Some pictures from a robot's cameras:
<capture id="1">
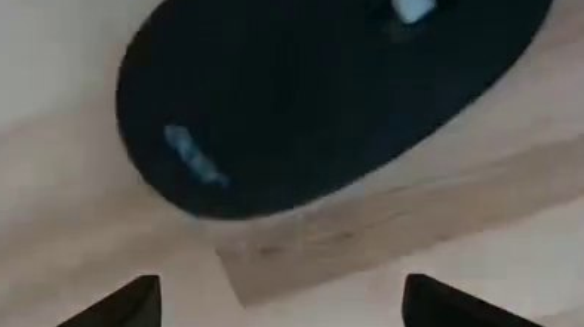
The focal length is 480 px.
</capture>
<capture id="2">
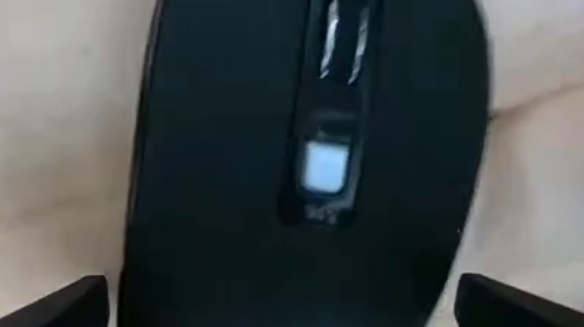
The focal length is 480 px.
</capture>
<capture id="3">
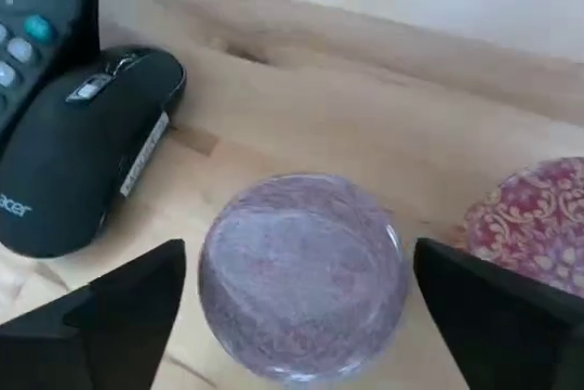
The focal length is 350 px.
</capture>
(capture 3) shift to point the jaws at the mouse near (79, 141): Left 0.094 m, up 0.025 m
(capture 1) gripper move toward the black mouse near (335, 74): Right 0.010 m, up 0.048 m, forward 0.016 m
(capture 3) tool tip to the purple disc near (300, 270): 0.013 m
